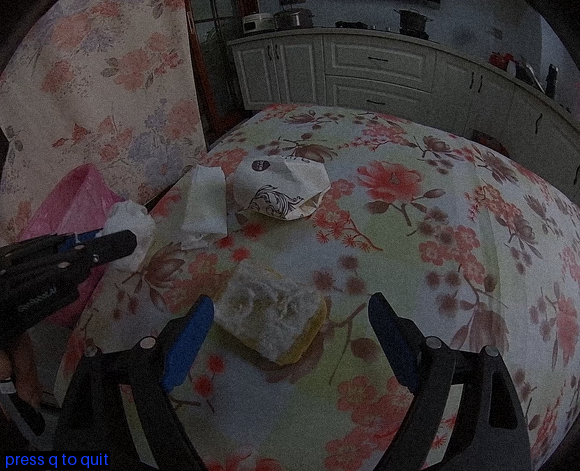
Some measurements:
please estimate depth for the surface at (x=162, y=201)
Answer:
About 24.6 centimetres.
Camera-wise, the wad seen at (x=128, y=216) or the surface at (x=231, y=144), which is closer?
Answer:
The wad seen at (x=128, y=216).
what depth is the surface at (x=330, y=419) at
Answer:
About 10.3 centimetres.
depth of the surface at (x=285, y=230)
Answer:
About 19.3 centimetres.
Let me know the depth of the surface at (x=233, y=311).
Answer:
About 12.6 centimetres.
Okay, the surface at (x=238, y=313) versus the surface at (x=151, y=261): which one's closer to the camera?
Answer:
The surface at (x=238, y=313).
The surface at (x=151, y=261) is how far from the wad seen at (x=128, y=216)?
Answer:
About 6.8 centimetres.
